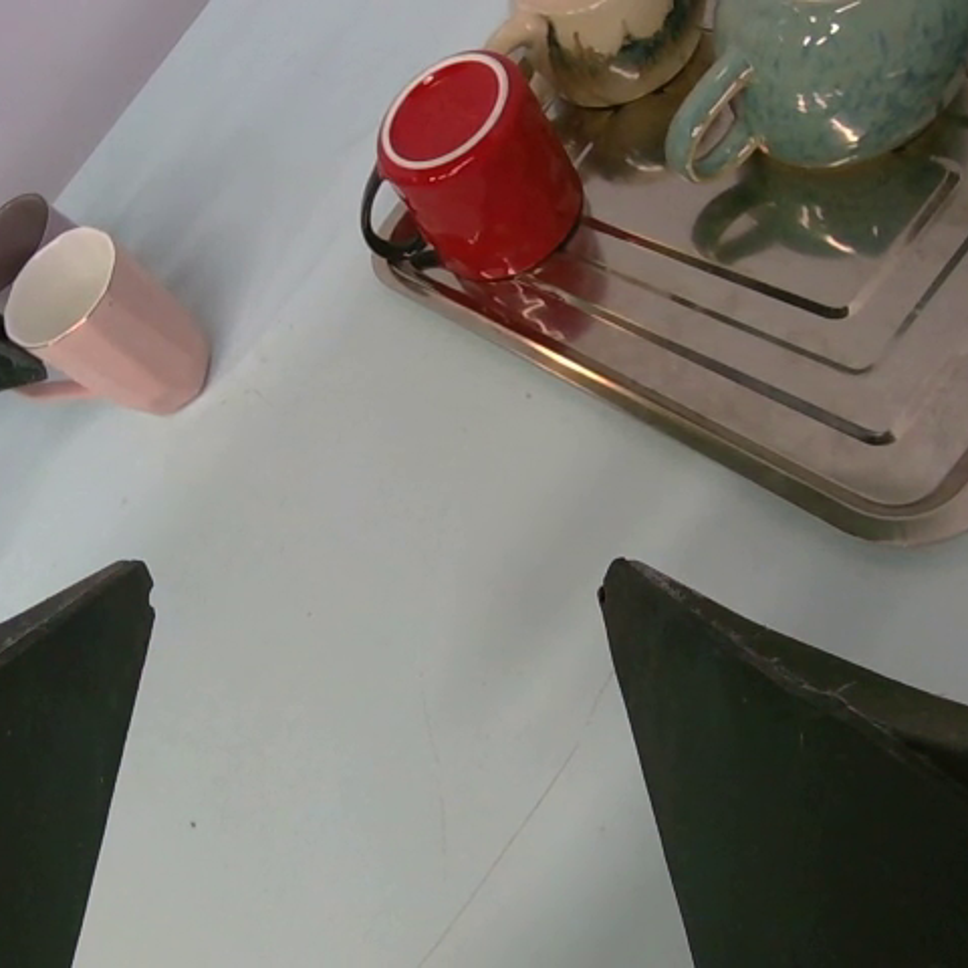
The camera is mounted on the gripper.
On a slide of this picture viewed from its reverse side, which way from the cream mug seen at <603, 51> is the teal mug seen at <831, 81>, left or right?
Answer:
left
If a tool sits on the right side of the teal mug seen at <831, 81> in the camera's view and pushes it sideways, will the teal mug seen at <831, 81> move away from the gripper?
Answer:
no
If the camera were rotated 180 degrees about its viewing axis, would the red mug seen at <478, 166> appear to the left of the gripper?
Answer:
yes
